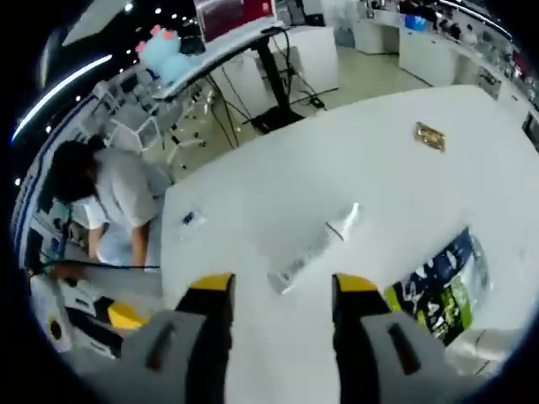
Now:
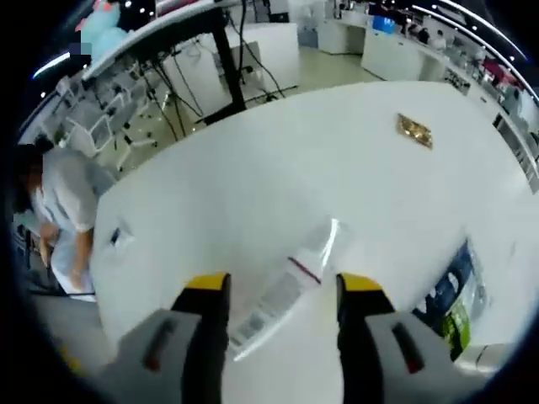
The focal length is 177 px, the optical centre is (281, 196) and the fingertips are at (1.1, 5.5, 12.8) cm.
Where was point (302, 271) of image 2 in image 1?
[333, 231]
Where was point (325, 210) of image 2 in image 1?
[348, 197]
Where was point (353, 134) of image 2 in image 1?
[376, 143]
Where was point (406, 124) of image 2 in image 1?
[423, 131]
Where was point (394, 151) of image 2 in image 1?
[409, 155]
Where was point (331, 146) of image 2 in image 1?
[357, 154]
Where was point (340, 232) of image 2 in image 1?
[359, 213]
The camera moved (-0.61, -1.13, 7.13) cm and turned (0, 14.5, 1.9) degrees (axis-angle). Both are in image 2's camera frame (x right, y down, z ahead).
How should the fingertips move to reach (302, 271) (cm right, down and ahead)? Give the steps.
Same point in image 1: (333, 231)
Lens distortion: too large to triangulate
Depth by eye ≈ 10.0 cm
Right of the camera ≈ 1.3 cm
Down from the camera ≈ 4.5 cm
From the fingertips = (right, down, depth) - fingertips = (1.3, 4.5, 10.0) - (1.1, 5.5, 12.8) = (0.2, -1.0, -2.8) cm
Between the fingers? maybe
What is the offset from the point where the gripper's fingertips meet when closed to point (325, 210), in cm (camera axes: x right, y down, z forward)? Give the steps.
Same point in image 1: (348, 197)
Lens distortion: too large to triangulate
Depth by eye ≈ 14.8 cm
Right of the camera = (x - centre x) × depth / focal length = (325 - 281) × 14.8 / 177 = 3.7 cm
Down from the camera = (y - centre y) × depth / focal length = (210 - 196) × 14.8 / 177 = 1.2 cm
From the fingertips = (right, down, depth) - fingertips = (3.7, 1.2, 14.8) - (1.1, 5.5, 12.8) = (2.6, -4.3, 2.0) cm
Between the fingers? no
